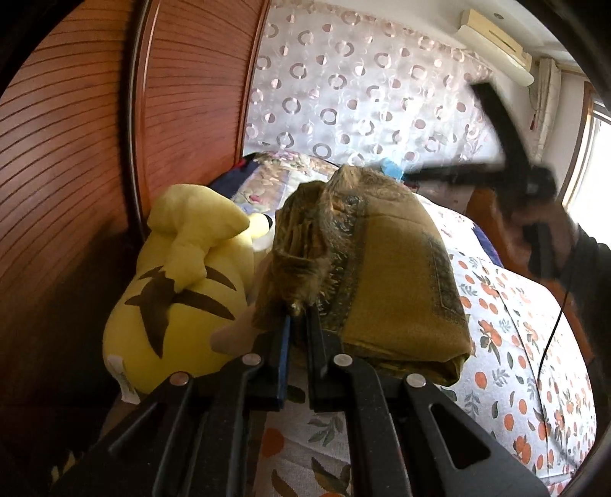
How far away from the viewer does point (481, 207) sit, in centimeters? Roughly is fine. Tell me briefly.

Depth: 162cm.

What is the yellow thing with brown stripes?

A plush toy

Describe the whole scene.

A bedroom is seen from behind a black gripper that holds a folded olive-brown garment. A yellow plush toy sits beside a curved wooden panel, and the bed is covered in white fabric with an orange floral print. In the background are a wall patterned with circles and an air conditioner, and a hand holds another black device on the right.

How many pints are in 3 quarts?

6 pints

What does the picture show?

A black gripper is holding up a folded olive-brown garment over a bed in a bedroom.

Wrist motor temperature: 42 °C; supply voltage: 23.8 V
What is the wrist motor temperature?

42 °C

Compare point (144, 339) with the point near (397, 275): which one is closer to the camera? Answer in a sentence.

That would be the point near (397, 275).

Of the two, the yellow plush near (183, 290) and point (461, 309), which is closest to the camera? Answer in a sentence.

Point (461, 309) is nearer.

